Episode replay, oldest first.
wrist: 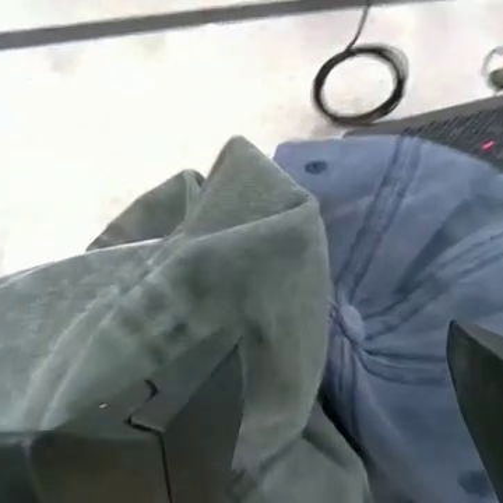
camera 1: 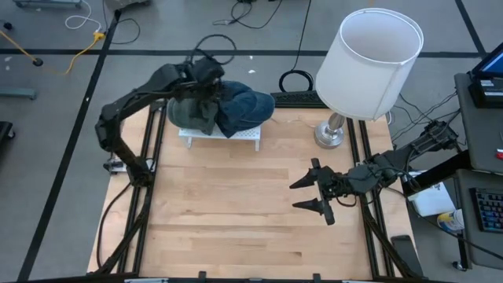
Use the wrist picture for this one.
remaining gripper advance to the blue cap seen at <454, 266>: 0.073 m.
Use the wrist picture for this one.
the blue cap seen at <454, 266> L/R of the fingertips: Right.
